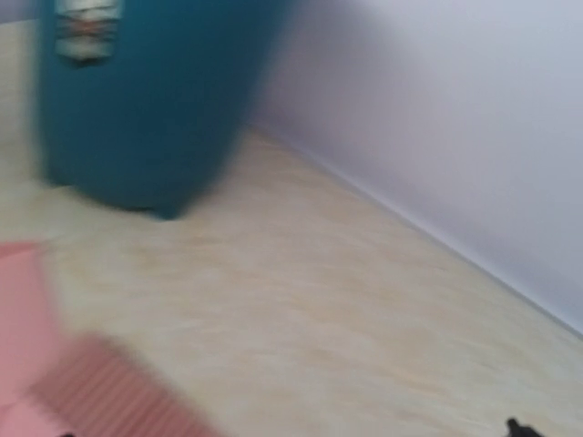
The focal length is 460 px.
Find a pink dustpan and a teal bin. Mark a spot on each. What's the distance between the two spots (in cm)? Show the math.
Pink dustpan: pixel (31, 339), depth ~ 29.0 cm
Teal bin: pixel (148, 81), depth ~ 30.8 cm
Difference across the image ~ 19.5 cm
Depth difference = 30.8 - 29.0 = 1.8 cm
Straight-line distance = sqrt(difference across the image**2 + depth difference**2) = sqrt(19.5**2 + 1.8**2) = 19.6 cm
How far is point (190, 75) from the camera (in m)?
0.317
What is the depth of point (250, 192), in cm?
50.1
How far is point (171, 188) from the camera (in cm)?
39.2
